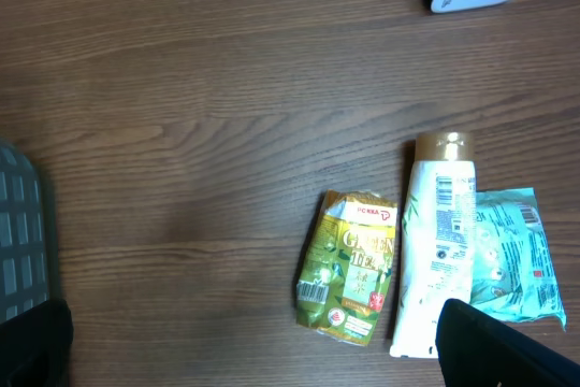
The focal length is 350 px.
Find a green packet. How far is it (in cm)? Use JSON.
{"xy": [344, 283], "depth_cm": 31.0}
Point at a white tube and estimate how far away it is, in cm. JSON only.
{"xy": [438, 220], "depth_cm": 30.5}
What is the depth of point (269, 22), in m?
0.366
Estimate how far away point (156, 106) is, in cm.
36.8
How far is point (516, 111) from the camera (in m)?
0.346
